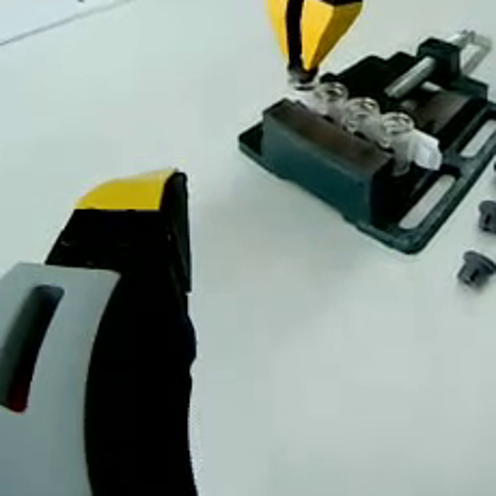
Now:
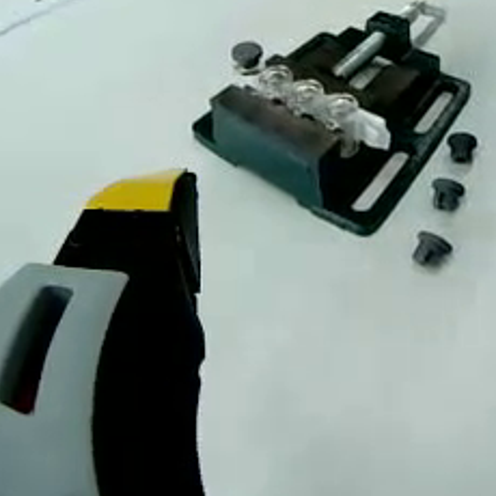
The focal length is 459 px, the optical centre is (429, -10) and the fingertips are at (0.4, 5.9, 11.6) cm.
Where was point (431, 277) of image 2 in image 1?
[475, 297]
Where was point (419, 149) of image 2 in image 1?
[466, 173]
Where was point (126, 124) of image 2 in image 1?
[168, 130]
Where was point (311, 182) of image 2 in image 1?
[361, 198]
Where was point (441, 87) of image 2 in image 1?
[488, 114]
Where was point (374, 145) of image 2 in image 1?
[425, 166]
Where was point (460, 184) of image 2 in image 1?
out of view
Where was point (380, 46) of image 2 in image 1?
[430, 71]
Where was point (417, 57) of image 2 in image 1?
[465, 84]
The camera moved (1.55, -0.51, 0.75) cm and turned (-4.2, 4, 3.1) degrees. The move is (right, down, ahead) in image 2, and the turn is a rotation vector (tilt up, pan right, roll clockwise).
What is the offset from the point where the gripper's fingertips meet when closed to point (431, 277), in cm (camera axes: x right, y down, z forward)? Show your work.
Match in image 1: (475, 297)
Lens distortion: too large to triangulate
Estimated depth ≈ 19.7 cm
Right of the camera ≈ 0.1 cm
Down from the camera ≈ 14.4 cm
From the fingertips = (right, down, depth) − fingertips = (0.1, 14.4, 19.7) − (0.4, 5.9, 11.6) = (-0.3, 8.5, 8.1) cm
Between the fingers? no
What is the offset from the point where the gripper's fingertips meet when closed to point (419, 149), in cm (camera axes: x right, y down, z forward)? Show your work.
Match in image 1: (466, 173)
Lens distortion: too large to triangulate
Estimated depth ≈ 27.3 cm
Right of the camera ≈ -0.6 cm
Down from the camera ≈ 9.9 cm
From the fingertips = (right, down, depth) − fingertips = (-0.6, 9.9, 27.3) − (0.4, 5.9, 11.6) = (-1.0, 4.0, 15.7) cm
Between the fingers? no
